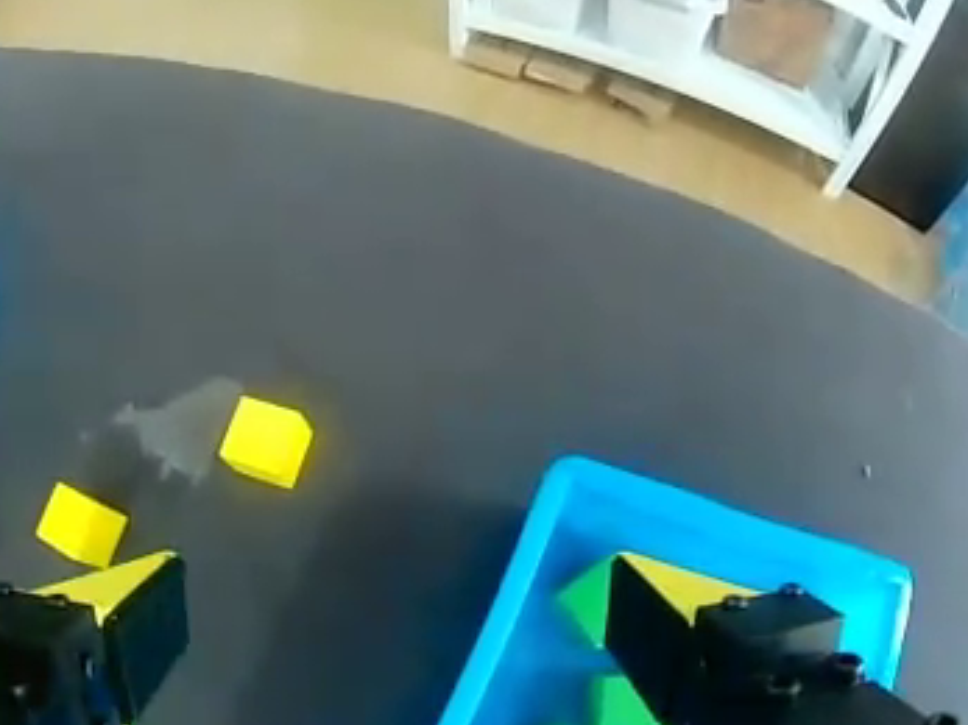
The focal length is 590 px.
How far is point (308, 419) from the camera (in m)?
0.287
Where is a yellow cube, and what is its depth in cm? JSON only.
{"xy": [266, 444], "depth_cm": 25.2}
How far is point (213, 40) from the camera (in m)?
1.610
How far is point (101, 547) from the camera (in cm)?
24.9
